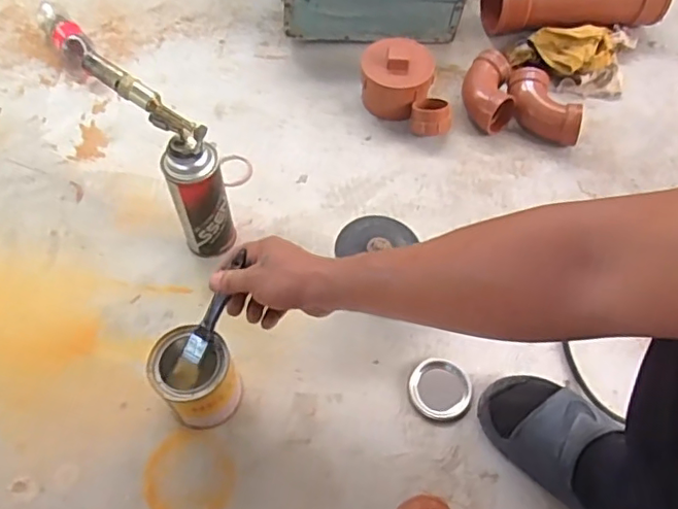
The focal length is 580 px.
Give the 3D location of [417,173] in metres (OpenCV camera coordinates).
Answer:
(0.115, -0.118, 0.852)

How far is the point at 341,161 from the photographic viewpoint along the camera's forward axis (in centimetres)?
86.1

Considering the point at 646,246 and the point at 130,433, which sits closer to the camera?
the point at 646,246

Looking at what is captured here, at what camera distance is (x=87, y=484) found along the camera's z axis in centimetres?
62.1

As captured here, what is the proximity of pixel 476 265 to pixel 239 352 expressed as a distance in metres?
0.35

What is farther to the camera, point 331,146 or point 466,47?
point 466,47

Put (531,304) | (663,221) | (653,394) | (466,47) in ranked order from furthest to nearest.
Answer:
1. (466,47)
2. (653,394)
3. (531,304)
4. (663,221)

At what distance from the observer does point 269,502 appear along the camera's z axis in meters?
0.62

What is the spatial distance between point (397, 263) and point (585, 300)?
0.515 ft

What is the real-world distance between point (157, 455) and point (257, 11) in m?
0.77

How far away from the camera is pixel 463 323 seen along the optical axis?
1.506 ft

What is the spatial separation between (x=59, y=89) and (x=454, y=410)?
778 millimetres

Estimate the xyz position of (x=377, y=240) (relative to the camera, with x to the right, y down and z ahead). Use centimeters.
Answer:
(4.5, -1.6, 67.6)

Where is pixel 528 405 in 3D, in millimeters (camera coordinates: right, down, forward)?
(203, 162, 628)

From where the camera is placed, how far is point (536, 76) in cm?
87.0

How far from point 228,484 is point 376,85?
0.58 metres

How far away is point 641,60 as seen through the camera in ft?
3.09

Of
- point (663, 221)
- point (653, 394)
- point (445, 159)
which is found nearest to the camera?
point (663, 221)

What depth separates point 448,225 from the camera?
80.1 centimetres

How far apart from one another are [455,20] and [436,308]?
2.156 feet

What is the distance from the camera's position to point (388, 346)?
0.71 metres

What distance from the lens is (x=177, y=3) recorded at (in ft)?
3.47

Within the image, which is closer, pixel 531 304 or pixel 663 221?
pixel 663 221
